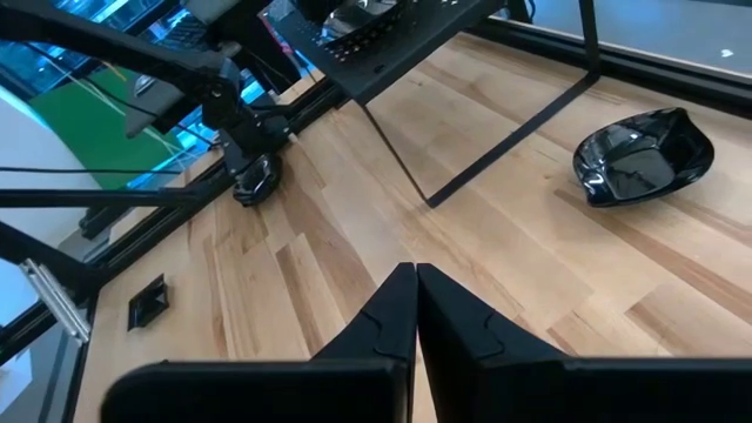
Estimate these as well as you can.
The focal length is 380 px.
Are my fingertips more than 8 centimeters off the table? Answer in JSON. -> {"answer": true}
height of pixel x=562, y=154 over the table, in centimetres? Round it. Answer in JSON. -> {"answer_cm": 0}
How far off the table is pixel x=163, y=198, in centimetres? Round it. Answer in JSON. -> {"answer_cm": 5}
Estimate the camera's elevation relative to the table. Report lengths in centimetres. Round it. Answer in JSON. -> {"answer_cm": 29}
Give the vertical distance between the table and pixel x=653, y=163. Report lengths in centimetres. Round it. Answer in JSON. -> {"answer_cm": 2}
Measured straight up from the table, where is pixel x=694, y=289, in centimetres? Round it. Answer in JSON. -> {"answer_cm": 0}
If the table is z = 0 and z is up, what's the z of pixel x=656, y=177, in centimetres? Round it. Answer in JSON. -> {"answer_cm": 2}
